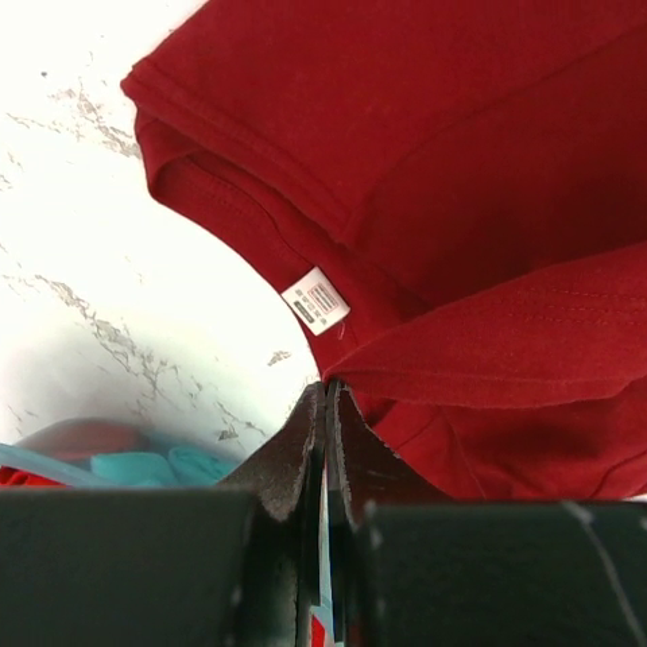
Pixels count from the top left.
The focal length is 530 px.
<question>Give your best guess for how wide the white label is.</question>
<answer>0.022 m</answer>
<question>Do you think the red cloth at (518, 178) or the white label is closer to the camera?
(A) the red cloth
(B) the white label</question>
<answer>A</answer>
